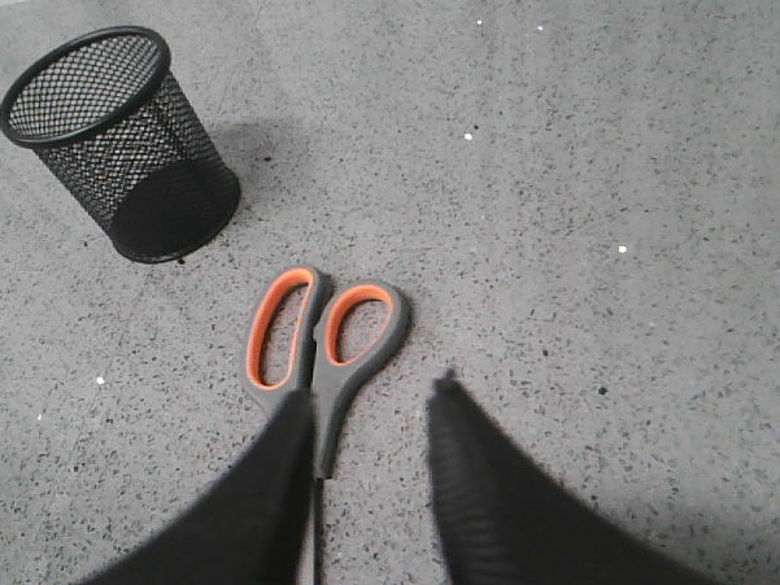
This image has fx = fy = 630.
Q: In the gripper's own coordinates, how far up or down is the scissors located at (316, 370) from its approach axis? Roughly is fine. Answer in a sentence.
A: For the arm to point straight at the scissors located at (316, 370), its up/down shift in the gripper's frame is 7 centimeters down.
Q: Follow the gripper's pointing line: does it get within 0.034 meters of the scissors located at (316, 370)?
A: Nope
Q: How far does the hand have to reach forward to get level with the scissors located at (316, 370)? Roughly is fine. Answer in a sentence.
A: The gripper's remaining advance to be level with the scissors located at (316, 370) is 15 centimeters.
